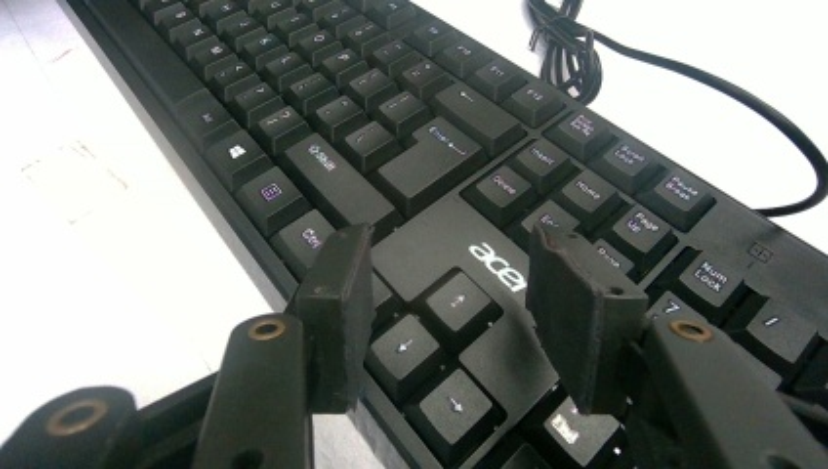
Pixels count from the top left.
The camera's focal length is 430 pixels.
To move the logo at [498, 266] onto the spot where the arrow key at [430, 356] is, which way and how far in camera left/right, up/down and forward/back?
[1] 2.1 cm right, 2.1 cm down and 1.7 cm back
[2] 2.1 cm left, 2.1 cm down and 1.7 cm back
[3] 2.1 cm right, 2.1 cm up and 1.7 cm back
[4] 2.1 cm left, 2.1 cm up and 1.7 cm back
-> [2] 2.1 cm left, 2.1 cm down and 1.7 cm back
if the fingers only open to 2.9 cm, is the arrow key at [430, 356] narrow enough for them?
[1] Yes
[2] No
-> [1] Yes
